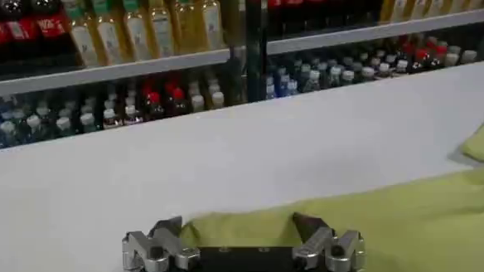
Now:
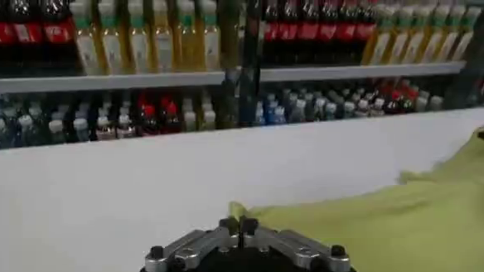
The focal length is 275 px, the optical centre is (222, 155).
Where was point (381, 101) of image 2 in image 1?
[404, 63]
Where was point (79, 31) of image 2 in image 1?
[73, 22]
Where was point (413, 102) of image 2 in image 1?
[442, 59]
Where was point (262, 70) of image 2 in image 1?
[268, 42]
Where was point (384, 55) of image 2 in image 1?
[405, 10]
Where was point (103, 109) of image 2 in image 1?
[108, 101]
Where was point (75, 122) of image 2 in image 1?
[82, 117]
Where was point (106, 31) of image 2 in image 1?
[100, 19]
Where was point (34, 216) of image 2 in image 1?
[21, 220]
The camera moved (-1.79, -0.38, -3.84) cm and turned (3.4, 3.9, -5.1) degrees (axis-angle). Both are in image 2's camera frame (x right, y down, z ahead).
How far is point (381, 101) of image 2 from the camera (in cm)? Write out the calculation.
Match in image 1: (404, 63)
Lens distortion: small
Without the rotation = (404, 63) rotated by (-3.4, -3.9, 5.1) degrees = (382, 99)
Parallax in y = 99 - 101 = -2 px, too small to triangulate
Depth ≈ 111.3 cm
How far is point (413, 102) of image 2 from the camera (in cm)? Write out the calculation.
Match in image 1: (442, 59)
Lens distortion: small
Without the rotation = (442, 59) rotated by (-3.4, -3.9, 5.1) degrees = (416, 99)
Parallax in x = 416 - 413 = 3 px, too small to triangulate
Depth ≈ 114.5 cm
